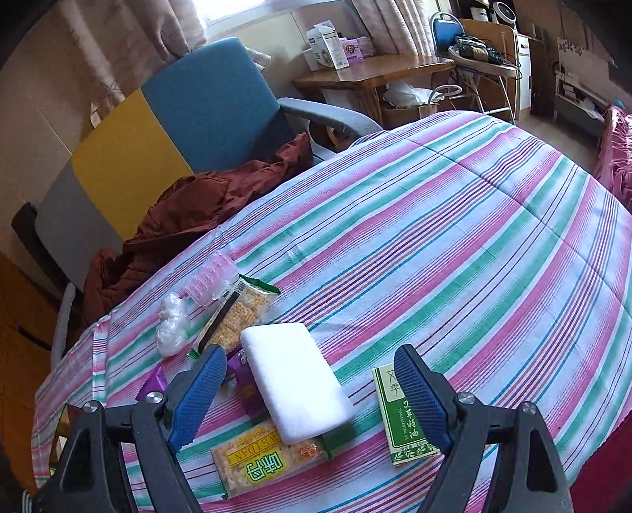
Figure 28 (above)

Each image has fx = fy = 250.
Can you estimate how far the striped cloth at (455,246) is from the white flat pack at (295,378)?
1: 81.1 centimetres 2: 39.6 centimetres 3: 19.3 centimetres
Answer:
3
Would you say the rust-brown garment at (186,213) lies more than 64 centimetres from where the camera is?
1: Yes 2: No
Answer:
2
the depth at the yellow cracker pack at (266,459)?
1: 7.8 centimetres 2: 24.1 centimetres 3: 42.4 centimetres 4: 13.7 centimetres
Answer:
4
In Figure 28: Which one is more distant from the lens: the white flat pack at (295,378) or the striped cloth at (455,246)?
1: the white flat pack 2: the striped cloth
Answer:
2
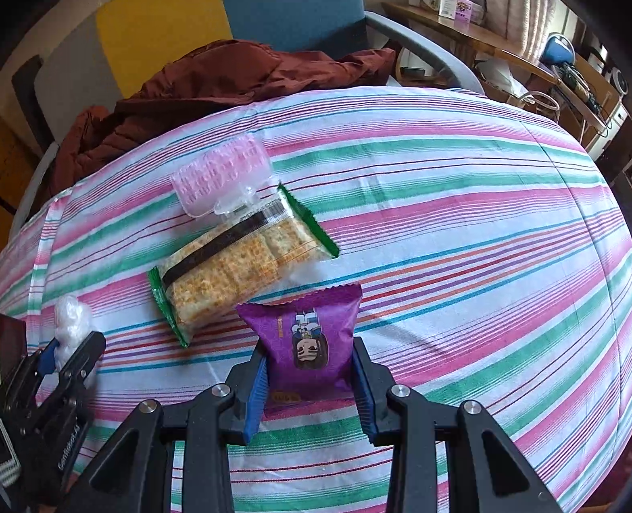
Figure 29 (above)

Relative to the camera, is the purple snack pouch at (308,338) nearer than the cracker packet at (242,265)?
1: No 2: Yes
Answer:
2
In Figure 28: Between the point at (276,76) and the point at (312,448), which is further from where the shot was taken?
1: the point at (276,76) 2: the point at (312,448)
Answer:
1
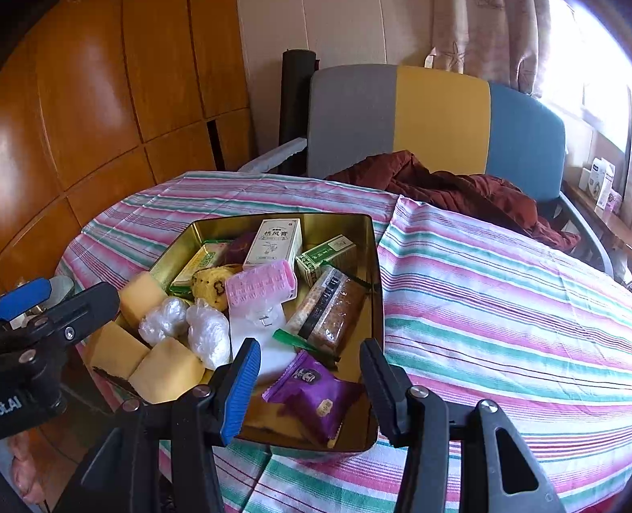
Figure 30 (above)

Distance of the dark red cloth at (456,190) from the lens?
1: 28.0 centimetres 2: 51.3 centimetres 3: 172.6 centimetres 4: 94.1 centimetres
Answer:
2
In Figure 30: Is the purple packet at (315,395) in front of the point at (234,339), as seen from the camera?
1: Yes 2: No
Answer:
1
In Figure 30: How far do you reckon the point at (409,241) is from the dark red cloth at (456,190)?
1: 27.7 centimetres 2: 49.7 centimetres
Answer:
1
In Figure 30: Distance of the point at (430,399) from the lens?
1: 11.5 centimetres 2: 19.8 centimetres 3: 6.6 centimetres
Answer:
3
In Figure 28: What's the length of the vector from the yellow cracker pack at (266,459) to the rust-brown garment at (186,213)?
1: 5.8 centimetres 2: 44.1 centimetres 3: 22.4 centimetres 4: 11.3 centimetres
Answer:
2
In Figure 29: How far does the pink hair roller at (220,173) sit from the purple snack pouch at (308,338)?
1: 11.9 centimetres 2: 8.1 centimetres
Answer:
1
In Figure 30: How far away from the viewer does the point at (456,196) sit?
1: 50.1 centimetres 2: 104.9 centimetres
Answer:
1
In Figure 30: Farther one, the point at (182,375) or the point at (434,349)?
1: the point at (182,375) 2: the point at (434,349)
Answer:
2
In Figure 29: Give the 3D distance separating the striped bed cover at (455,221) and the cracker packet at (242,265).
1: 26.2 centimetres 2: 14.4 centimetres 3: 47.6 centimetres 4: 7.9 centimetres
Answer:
2
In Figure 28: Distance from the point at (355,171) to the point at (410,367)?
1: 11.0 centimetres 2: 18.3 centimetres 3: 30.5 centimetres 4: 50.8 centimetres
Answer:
3
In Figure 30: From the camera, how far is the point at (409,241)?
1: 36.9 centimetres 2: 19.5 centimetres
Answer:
1
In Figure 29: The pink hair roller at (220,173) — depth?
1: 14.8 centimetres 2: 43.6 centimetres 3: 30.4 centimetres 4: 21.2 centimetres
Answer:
1
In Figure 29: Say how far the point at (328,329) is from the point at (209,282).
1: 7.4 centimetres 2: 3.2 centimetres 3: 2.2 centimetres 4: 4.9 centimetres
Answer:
1
